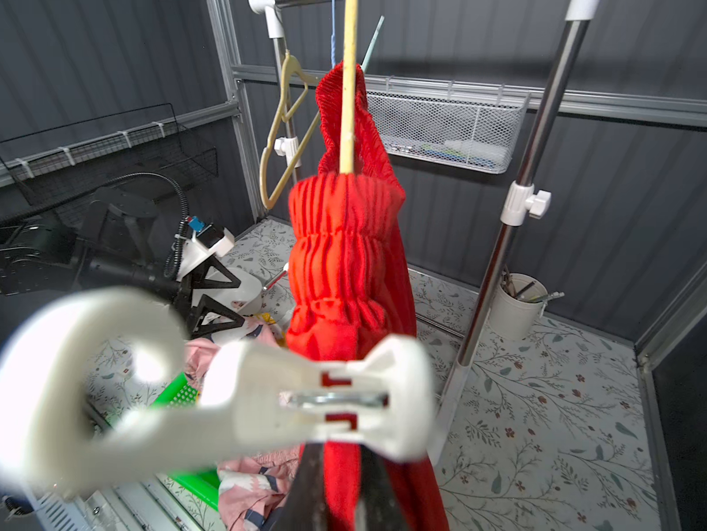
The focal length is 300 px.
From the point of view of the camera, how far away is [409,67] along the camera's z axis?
26.00 inches

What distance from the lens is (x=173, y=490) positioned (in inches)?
19.27

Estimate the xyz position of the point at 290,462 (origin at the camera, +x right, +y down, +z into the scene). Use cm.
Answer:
(-9.5, 27.1, 44.0)

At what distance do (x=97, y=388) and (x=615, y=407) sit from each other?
104.6 centimetres

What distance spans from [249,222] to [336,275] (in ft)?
3.759

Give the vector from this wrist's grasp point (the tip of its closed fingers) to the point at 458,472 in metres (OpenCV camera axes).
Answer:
(0.177, 0.272, 0.409)

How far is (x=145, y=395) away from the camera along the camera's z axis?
0.609 metres

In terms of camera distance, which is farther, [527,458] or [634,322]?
[634,322]

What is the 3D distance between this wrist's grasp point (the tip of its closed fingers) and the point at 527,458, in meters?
0.579

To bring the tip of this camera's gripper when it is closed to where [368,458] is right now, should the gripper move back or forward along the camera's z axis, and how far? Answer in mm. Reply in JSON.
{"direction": "back", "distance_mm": 21}

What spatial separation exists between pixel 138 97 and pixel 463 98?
2.524 feet

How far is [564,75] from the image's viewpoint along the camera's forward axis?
29.8 cm

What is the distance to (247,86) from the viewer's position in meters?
0.916

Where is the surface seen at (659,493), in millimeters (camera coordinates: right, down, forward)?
(476, 331, 484)

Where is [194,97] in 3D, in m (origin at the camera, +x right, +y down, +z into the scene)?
(-0.462, -0.451, 0.836)

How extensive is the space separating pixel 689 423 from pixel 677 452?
5.5cm

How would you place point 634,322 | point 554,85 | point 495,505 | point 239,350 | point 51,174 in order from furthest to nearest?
point 634,322 > point 51,174 > point 495,505 > point 554,85 > point 239,350

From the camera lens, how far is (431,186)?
2.548ft

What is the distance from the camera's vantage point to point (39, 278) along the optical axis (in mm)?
330

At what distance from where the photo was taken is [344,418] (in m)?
0.076

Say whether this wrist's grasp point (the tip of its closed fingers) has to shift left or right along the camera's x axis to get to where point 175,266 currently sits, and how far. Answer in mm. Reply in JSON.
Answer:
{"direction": "left", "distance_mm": 244}

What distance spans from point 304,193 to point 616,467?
0.693 metres

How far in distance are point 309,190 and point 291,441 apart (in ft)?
0.230

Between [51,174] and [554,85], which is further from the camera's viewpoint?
[51,174]

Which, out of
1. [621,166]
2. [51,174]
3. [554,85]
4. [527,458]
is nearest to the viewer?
[554,85]

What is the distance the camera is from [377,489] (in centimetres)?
6.7
